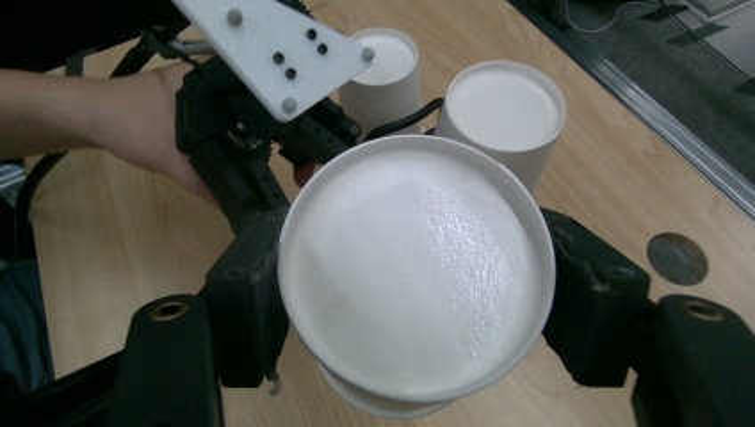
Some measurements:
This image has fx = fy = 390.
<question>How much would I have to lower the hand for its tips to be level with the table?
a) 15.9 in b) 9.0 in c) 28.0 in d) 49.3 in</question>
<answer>b) 9.0 in</answer>
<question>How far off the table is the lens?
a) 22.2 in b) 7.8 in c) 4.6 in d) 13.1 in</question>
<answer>d) 13.1 in</answer>
